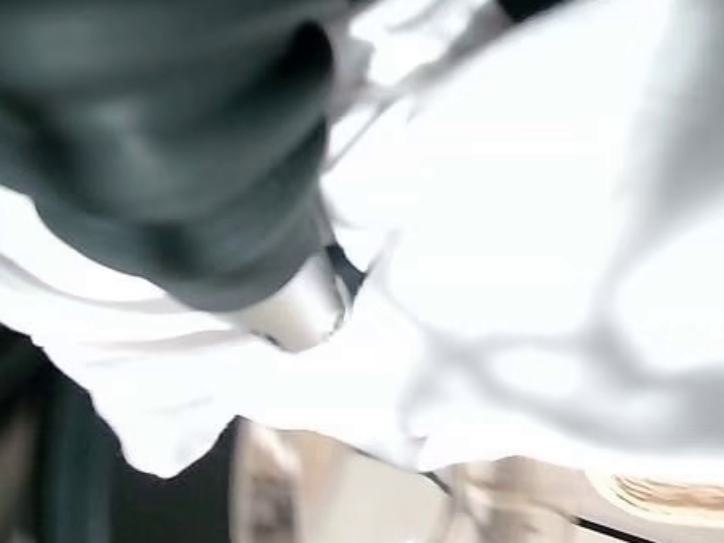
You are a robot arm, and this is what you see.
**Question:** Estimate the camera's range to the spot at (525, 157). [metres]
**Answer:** 0.104 metres

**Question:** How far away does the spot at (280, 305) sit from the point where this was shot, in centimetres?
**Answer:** 10.0 centimetres

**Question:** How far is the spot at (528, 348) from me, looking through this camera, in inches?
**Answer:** 5.0 inches

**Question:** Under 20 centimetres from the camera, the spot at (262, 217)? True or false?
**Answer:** True

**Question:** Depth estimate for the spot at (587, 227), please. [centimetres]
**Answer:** 10.9 centimetres

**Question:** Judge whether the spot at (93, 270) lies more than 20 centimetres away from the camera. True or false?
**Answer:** False

